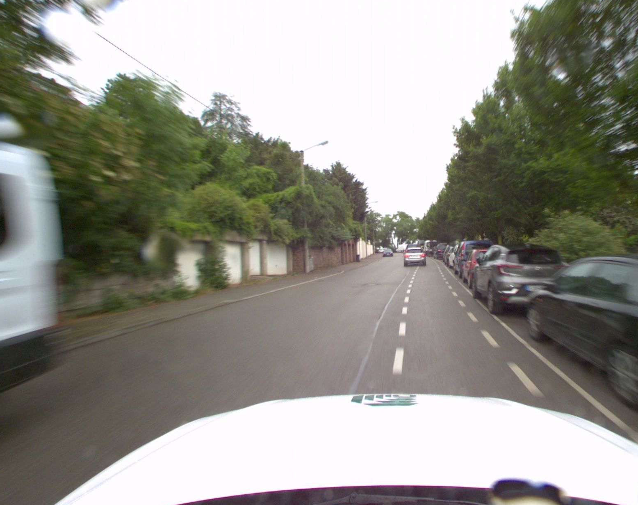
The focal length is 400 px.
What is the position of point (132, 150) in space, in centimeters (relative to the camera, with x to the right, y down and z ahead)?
(-398, -220, 937)

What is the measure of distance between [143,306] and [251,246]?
9678 mm

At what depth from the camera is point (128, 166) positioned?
9380 mm

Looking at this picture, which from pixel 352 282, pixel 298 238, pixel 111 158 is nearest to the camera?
pixel 111 158

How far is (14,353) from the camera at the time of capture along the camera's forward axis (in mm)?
3686

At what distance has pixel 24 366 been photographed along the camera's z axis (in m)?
3.91

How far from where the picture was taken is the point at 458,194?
22.1 metres

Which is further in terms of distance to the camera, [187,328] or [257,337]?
[187,328]

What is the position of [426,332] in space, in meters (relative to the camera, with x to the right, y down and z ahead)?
(1.91, 1.38, 6.78)

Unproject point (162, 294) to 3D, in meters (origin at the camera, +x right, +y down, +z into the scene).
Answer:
(-4.82, 1.30, 13.56)

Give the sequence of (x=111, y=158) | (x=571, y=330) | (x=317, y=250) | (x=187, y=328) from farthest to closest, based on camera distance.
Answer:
1. (x=317, y=250)
2. (x=111, y=158)
3. (x=187, y=328)
4. (x=571, y=330)

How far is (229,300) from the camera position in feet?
39.9

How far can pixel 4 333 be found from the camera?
3665mm

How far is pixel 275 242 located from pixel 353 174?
32.4 m

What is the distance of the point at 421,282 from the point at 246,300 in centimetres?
743

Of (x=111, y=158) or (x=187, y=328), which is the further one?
(x=111, y=158)

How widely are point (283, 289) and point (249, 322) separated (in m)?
7.62

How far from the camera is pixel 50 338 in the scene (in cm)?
396

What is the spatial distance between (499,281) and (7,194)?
785cm

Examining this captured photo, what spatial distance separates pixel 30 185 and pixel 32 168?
0.59 ft

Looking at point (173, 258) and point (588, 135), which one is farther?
point (173, 258)

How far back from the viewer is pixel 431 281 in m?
16.4

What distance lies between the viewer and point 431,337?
640 centimetres
